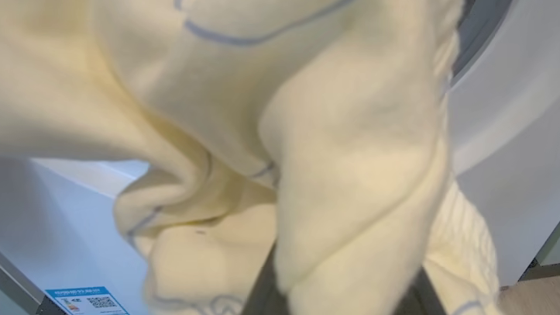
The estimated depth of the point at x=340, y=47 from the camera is 6 centimeters.
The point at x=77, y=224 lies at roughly 38 centimeters from the camera.
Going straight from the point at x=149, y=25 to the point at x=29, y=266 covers 44 centimeters.
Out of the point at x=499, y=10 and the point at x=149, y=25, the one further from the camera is the point at x=499, y=10.
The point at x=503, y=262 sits 45 centimeters from the camera.
